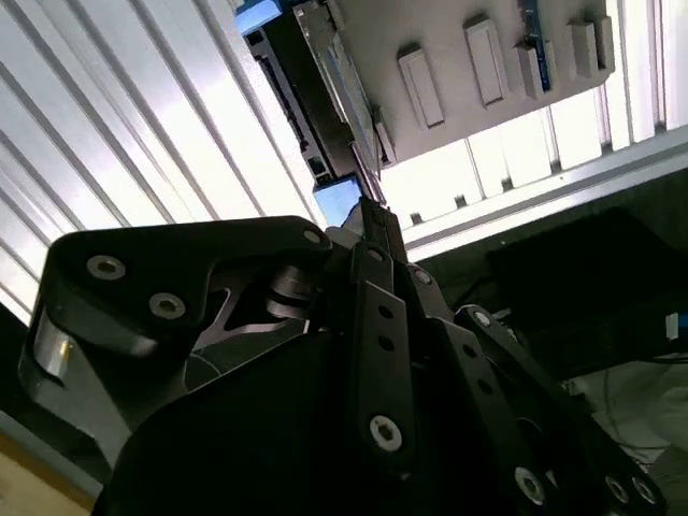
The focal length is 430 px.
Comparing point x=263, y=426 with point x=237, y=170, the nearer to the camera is point x=263, y=426.
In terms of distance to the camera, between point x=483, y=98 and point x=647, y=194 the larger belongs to point x=647, y=194.
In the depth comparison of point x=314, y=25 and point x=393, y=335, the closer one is point x=393, y=335.
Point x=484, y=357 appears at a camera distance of 0.09 meters.
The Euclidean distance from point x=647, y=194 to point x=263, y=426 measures 1.43 meters.
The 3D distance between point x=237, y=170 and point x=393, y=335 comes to 0.29 meters.
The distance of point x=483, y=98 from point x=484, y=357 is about 0.25 meters.
